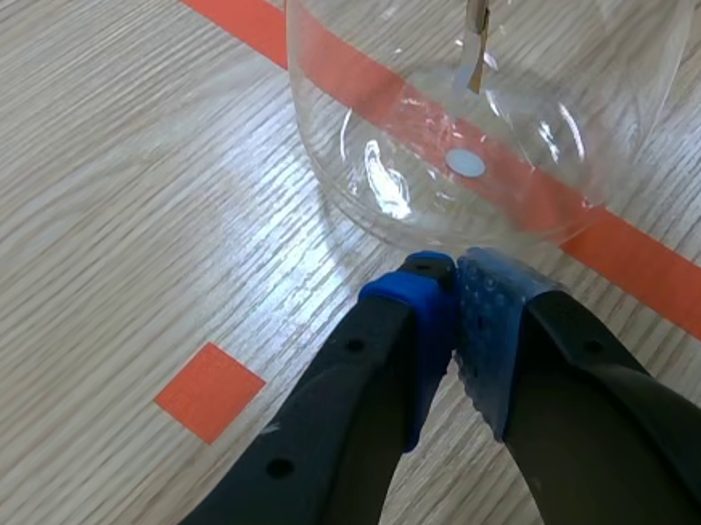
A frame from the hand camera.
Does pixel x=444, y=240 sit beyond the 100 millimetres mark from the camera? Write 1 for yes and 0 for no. 1
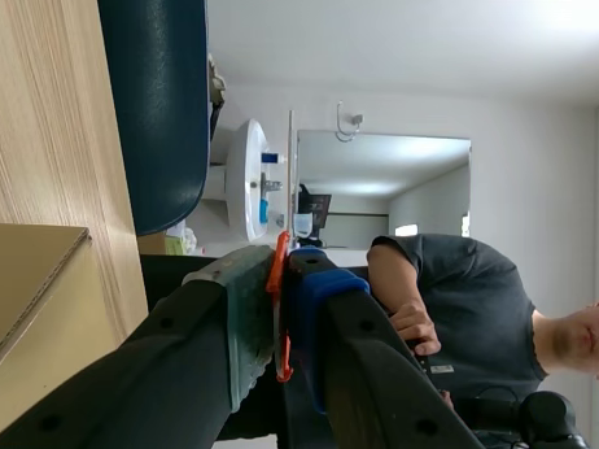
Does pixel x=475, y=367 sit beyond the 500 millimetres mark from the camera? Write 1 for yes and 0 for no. 1
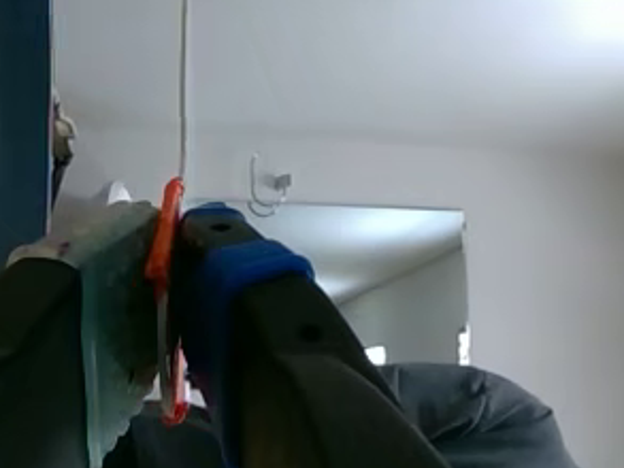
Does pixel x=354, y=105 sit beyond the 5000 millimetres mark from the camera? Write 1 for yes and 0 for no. 0
